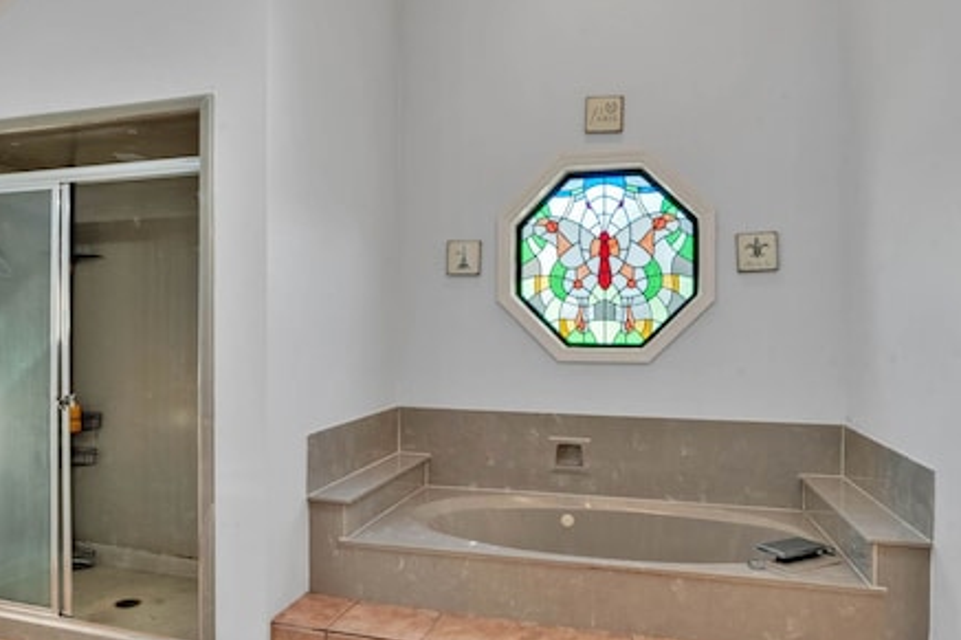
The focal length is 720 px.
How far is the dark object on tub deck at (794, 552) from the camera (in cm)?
235.9
